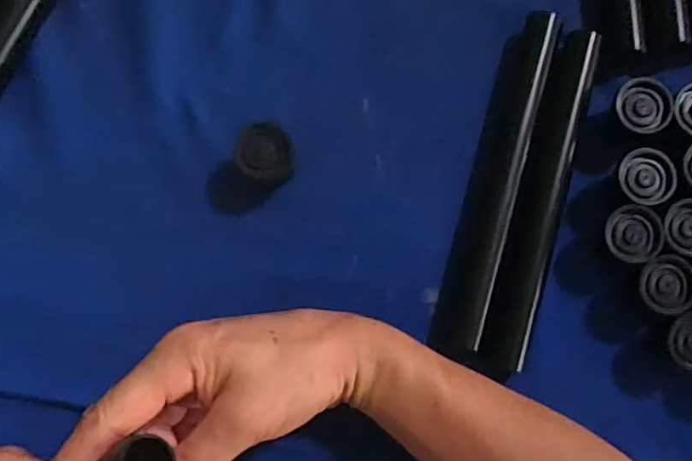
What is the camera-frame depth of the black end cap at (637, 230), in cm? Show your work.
Edge pixels: (633, 204), (633, 263)
Physical size across the view ≈ 3.6 cm
Apparent size = 263 - 204 = 59 px
Focal length ≈ 560 px
Distance from the camera = focal length × physical size / apparent size = 560 × 3.6 / 59 = 34.2 cm
